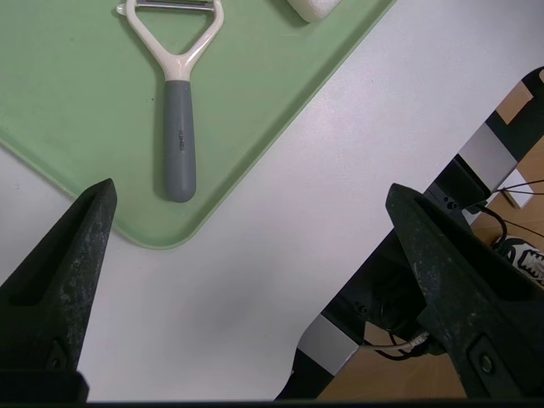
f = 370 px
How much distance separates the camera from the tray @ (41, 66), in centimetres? Roughly 24.7 centimetres.
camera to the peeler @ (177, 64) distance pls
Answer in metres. Approximately 0.250 metres.
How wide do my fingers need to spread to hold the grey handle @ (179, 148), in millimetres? Close to 21 millimetres.
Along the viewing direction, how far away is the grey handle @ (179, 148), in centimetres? Estimated at 25.4 centimetres.
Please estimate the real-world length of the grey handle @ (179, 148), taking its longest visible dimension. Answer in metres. Maybe 0.084 metres.
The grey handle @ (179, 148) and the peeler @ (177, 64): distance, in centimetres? Estimated: 5.7 centimetres.
